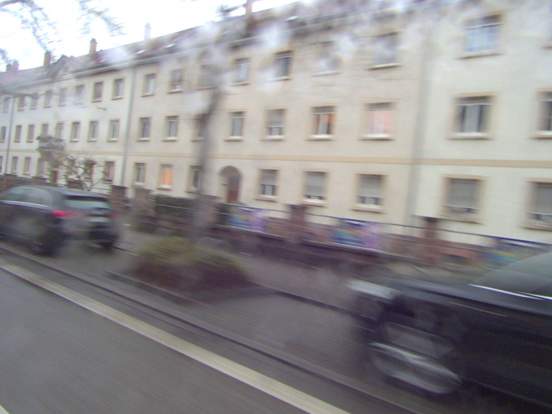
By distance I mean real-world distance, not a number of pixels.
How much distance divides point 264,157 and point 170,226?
23.1ft

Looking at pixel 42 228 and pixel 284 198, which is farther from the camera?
pixel 284 198

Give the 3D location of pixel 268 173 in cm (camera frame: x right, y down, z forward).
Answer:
(-36, -167, 1778)

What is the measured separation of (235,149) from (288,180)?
157 inches

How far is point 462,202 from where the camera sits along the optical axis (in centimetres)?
1269

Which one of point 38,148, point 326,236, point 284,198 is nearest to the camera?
point 326,236

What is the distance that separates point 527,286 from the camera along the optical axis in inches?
104

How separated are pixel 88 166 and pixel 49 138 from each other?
6.75m

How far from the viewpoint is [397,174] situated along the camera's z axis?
13934 mm

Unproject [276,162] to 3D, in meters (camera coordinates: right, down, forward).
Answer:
(0.02, -2.18, 17.43)

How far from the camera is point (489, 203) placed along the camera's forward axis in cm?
1207

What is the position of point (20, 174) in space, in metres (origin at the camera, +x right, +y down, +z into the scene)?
(-24.31, -2.98, 33.78)

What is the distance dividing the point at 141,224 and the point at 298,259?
7.01 m

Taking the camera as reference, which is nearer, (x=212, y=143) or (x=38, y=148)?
(x=212, y=143)

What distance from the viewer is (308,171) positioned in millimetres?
16324

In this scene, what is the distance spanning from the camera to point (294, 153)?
16848 millimetres

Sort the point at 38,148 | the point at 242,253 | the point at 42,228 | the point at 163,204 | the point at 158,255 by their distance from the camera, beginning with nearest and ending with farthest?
the point at 158,255 → the point at 42,228 → the point at 242,253 → the point at 163,204 → the point at 38,148

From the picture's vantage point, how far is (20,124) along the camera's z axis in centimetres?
3463

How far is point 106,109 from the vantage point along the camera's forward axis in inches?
1042

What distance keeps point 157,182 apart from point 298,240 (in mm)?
15673

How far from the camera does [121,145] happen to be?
25.0 meters

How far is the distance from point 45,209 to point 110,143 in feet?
65.0

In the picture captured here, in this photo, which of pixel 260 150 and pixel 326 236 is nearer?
pixel 326 236
